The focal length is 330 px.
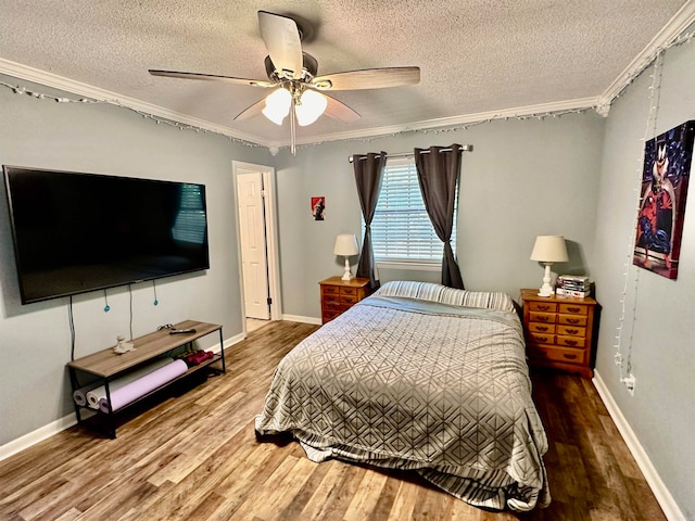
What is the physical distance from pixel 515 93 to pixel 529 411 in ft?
8.19

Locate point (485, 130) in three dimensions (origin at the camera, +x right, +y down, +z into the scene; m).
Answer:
(1.42, -1.33, 3.39)

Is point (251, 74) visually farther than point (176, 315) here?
No

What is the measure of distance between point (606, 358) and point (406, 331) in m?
1.64

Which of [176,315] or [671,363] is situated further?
[176,315]

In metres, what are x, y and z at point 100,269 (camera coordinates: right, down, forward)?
(-1.88, 0.07, 2.51)

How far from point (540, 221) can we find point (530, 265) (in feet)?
1.47

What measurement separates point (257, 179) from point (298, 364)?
3069 mm

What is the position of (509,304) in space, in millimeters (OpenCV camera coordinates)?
(1525, 413, 3104)

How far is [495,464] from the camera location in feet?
5.47

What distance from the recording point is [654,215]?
188cm

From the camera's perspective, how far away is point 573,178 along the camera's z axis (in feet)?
10.3

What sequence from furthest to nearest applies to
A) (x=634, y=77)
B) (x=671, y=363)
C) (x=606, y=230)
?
1. (x=606, y=230)
2. (x=634, y=77)
3. (x=671, y=363)

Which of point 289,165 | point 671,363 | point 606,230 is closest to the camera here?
point 671,363

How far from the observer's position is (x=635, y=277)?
2170 millimetres

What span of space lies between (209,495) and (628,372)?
272 centimetres

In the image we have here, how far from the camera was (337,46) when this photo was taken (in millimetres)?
1951

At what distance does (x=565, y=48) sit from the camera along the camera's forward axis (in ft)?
6.64

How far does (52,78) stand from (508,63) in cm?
310

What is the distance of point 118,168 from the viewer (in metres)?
2.70

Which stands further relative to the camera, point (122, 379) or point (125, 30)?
point (122, 379)

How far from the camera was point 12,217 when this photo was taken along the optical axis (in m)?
2.04

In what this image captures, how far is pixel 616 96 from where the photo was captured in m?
2.67
